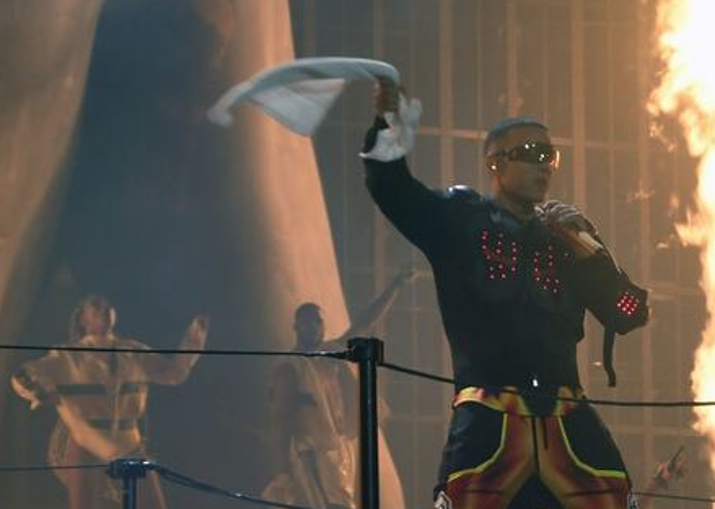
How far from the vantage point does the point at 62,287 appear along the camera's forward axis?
13564mm

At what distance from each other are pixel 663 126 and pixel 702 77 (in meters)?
0.50

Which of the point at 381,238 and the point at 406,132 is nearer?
the point at 406,132

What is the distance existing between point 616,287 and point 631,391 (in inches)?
325

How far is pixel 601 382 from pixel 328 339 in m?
2.47

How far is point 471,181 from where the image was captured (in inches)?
600

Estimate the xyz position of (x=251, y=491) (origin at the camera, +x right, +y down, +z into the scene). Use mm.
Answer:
(-724, 1625, 13796)

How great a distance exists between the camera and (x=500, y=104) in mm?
15373

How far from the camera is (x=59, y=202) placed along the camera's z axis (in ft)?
44.5

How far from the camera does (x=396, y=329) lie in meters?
15.0

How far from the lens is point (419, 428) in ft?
49.1

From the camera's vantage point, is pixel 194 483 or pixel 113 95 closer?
pixel 194 483

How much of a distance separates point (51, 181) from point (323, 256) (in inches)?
85.0

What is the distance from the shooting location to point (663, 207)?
1596 centimetres

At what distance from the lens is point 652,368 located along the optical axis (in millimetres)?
15802

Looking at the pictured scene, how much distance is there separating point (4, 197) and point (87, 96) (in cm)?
102

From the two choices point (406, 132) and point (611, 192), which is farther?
point (611, 192)

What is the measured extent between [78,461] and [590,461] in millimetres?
6703

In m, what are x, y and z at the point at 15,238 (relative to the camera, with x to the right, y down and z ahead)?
(-2.24, -0.11, 13.19)

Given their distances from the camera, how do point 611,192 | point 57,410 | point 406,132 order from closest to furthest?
point 406,132, point 57,410, point 611,192

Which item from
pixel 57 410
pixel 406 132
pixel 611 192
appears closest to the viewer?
pixel 406 132

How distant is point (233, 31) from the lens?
14.1 meters

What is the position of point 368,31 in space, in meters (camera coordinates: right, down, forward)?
(0.08, -1.65, 14.93)
